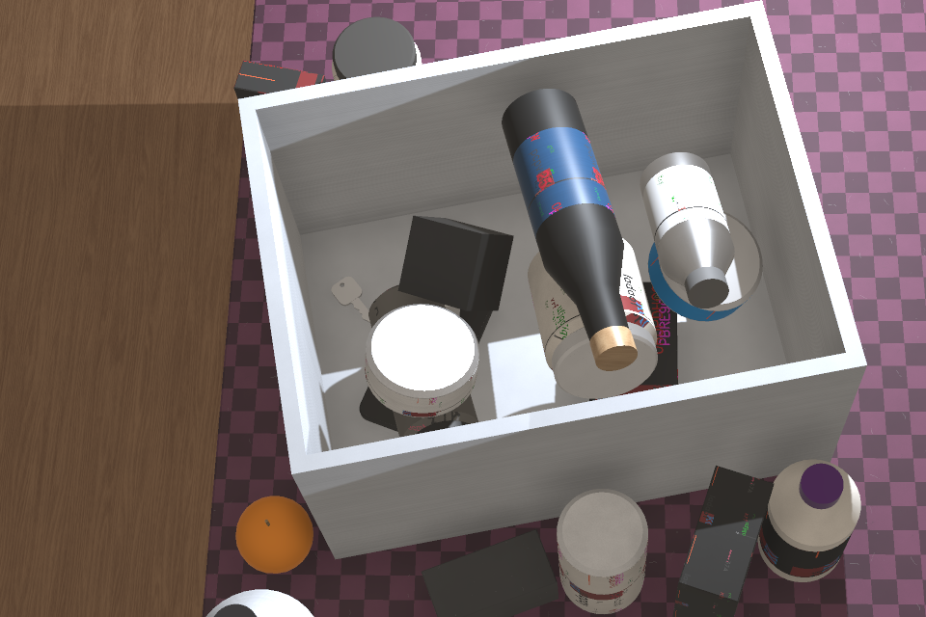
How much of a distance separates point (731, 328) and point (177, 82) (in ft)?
3.841

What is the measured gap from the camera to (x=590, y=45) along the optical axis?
1326 millimetres

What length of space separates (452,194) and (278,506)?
1.023ft

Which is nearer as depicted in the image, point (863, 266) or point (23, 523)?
point (863, 266)

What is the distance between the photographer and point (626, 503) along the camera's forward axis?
128.6 centimetres

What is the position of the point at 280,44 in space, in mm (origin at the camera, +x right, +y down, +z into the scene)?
(-165, -239, 1604)

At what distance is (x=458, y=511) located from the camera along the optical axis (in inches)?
53.24

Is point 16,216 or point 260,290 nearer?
point 260,290

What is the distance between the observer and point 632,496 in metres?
1.395

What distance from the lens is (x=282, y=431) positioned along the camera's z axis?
1.457 meters

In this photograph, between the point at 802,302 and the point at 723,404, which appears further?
the point at 802,302

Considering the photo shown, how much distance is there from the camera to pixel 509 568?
4.413 ft

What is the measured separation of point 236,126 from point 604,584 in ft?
4.069

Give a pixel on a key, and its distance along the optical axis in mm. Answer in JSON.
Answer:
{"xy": [350, 295], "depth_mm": 1495}

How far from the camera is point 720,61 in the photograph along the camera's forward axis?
4.526ft

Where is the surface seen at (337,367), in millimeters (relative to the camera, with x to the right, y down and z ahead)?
(-105, 49, 1473)

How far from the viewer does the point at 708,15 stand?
1329 millimetres

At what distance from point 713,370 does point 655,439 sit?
189 mm
